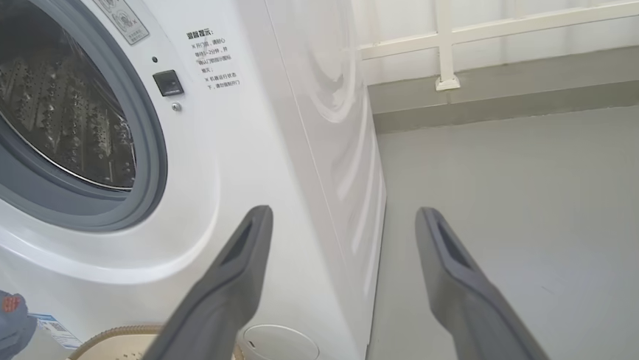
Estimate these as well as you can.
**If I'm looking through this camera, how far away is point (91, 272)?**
About 0.512m

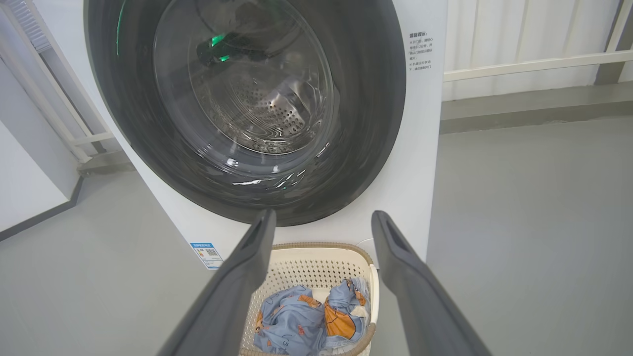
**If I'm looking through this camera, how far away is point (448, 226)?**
About 0.676m

